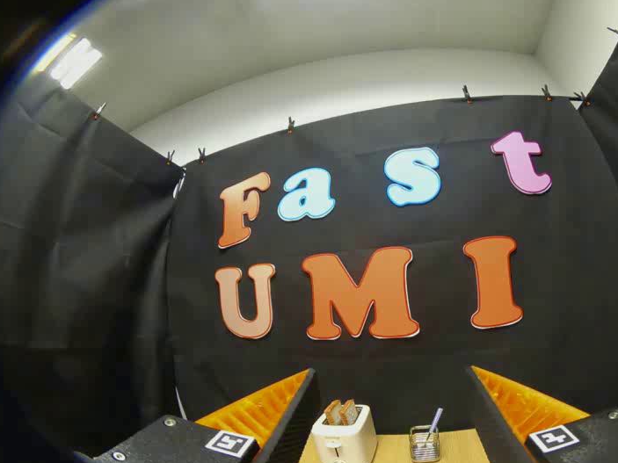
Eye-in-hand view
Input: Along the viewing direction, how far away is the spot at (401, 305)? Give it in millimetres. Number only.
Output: 692
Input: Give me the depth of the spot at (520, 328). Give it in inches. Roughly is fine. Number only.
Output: 21
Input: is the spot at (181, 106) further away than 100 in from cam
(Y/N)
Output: N.
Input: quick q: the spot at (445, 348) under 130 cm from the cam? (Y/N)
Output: Y.
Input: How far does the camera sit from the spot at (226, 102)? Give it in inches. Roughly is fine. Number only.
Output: 65
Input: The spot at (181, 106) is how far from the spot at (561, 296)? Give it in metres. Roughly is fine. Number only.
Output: 2.59
